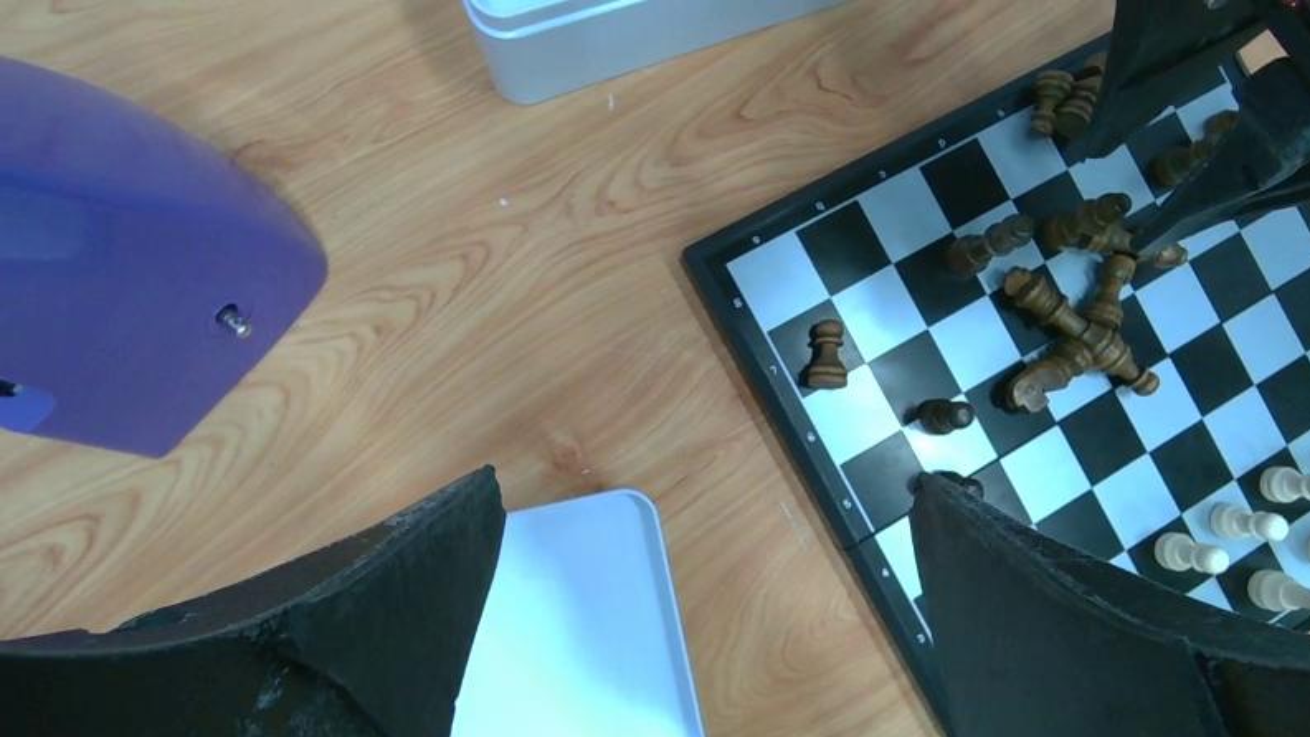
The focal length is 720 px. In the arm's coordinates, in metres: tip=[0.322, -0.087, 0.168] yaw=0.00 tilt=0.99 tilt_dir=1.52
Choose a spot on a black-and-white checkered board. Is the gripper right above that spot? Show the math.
Black-and-white checkered board: pixel (1253, 326)
Where the gripper would land: (675, 478)
Gap right in the picture ≈ 0.264 m
Gap up in the picture ≈ 0.074 m
Picture right, in the arm's axes = (cos(yaw), sin(yaw)) = (cos(0.00), sin(0.00)) = (1.000, 0.000)
Picture up, in the arm's axes = (-sin(yaw), cos(yaw)) = (0.000, 1.000)
Move = gap right × picture right + gap up × picture up = 0.264 × (1.000, 0.000) + 0.074 × (0.000, 1.000) = (0.264, 0.074) m
New position = tip + move = (0.322, -0.087) + (0.264, 0.074) = (0.586, -0.013) m
Distance to move = √(0.264² + 0.074²) = 0.274 m
Lined up (within 0.02 m)? 0.274 ≥ 0.02, so no
